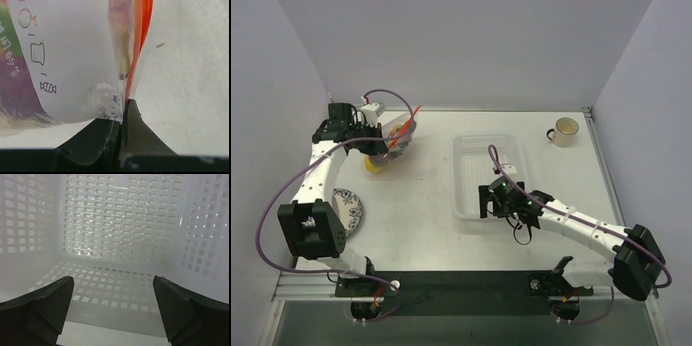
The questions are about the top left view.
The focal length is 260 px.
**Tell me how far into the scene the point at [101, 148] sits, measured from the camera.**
~81 mm.

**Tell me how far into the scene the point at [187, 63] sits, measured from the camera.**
~345 mm.

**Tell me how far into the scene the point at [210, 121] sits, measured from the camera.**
~361 mm.

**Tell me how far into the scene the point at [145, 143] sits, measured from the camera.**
~85 mm.

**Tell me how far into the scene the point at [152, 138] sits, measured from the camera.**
~91 mm.

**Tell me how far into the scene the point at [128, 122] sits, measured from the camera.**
~105 mm.

